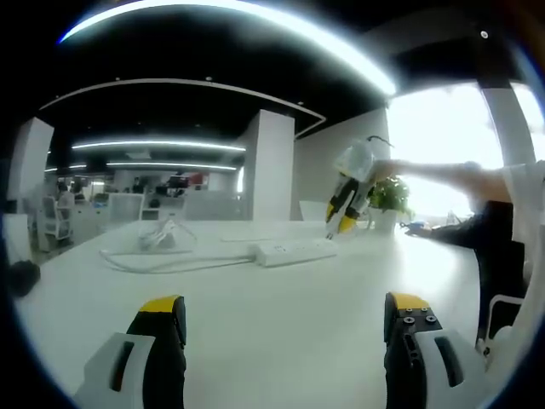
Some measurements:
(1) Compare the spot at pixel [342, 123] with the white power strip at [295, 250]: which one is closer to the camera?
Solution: The white power strip at [295, 250].
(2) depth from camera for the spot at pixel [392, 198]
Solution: 87.2 cm.
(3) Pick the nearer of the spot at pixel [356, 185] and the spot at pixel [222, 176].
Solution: The spot at pixel [356, 185].
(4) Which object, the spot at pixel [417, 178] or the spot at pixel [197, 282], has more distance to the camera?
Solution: The spot at pixel [417, 178].
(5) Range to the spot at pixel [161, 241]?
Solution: 35.2 cm.
